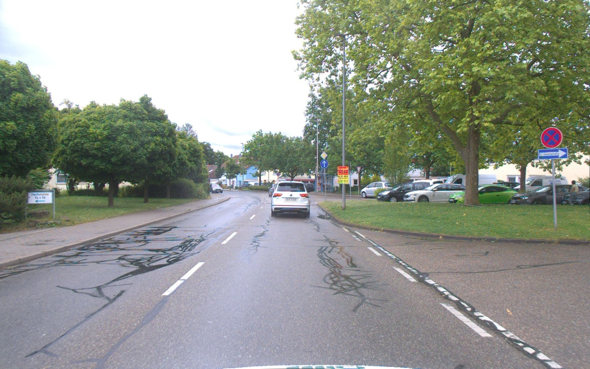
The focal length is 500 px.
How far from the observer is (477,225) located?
52.1 ft

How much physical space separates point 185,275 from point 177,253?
2.86m

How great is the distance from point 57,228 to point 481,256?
1319cm

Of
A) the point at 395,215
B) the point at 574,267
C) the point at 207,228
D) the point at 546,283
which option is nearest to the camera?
the point at 546,283

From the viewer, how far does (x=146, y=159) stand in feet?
83.4

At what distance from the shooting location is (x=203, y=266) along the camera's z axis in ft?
30.9

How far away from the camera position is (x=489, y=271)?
932 centimetres

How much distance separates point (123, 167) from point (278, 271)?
61.3 feet

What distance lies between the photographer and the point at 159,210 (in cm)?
2761

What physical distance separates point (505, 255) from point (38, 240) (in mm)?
12293

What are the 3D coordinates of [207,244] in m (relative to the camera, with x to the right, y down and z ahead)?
(-2.39, 1.56, 12.88)

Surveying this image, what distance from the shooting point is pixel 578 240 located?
13.8 meters

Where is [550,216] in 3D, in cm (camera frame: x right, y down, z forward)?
(832, 110, 1645)

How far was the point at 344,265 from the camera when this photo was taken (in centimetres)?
992

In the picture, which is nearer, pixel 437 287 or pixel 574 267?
pixel 437 287

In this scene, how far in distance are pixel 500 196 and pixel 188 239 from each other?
2131 centimetres

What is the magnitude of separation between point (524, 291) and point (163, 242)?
935cm

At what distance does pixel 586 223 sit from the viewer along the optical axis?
1528 cm

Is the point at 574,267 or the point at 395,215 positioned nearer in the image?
the point at 574,267

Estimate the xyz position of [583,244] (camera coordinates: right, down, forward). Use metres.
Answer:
(7.85, 1.66, 13.73)

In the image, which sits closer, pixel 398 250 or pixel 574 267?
pixel 574 267

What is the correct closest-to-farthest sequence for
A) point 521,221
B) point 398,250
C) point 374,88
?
point 398,250
point 521,221
point 374,88

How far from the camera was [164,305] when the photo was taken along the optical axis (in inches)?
255
